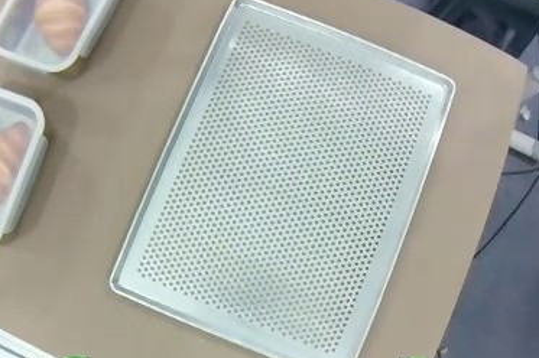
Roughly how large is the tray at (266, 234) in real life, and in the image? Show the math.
Real span ~ 41.2 cm
Opposite edges: (224, 339), (350, 34)
Span in the image = sqrt((350 - 224)**2 + (339 - 34)**2) = 330 px
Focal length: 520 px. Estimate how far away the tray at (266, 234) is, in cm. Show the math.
Depth = focal length * real span / span in the image = 520 * 41.2 / 330 = 64.9 cm
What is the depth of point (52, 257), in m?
0.620
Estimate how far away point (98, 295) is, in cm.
61.7
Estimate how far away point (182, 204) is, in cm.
62.3
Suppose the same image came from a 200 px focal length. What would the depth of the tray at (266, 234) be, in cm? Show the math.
Depth = focal length * real span / span in the image = 200 * 41.2 / 330 = 25.0 cm
